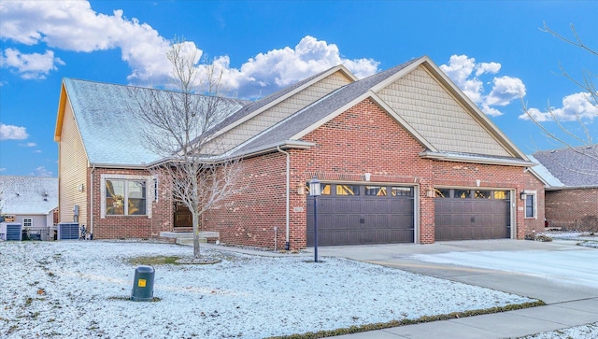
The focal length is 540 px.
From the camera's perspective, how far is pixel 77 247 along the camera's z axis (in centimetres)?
1695

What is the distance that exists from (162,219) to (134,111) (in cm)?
688

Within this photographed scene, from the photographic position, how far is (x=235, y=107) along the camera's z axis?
28031 mm

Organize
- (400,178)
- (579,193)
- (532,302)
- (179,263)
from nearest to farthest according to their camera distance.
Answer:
(532,302)
(179,263)
(400,178)
(579,193)

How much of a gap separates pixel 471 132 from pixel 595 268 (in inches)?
384

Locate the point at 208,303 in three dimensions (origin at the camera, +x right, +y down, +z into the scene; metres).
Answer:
(-1.46, 2.18, 8.78)

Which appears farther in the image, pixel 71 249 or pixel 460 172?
pixel 460 172

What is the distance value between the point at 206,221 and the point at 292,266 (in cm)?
977

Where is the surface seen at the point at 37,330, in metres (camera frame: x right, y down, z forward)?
(-3.39, 2.09, 7.03)

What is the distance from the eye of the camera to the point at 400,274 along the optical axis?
12.6m

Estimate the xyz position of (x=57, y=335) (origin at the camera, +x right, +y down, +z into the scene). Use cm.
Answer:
(-304, 209, 681)

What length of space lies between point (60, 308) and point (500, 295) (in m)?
7.79

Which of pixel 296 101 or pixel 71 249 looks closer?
pixel 71 249

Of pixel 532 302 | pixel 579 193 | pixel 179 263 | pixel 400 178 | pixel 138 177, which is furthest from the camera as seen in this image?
pixel 579 193

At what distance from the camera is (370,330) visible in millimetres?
7750

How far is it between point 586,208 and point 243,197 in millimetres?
25519

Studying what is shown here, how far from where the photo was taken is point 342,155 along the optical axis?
59.4 ft

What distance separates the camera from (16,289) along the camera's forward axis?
31.7 feet

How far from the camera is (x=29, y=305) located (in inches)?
329

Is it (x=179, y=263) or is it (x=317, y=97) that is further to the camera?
(x=317, y=97)

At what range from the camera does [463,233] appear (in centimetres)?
2211

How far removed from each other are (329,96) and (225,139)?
5221mm

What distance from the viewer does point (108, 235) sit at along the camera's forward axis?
74.0 feet
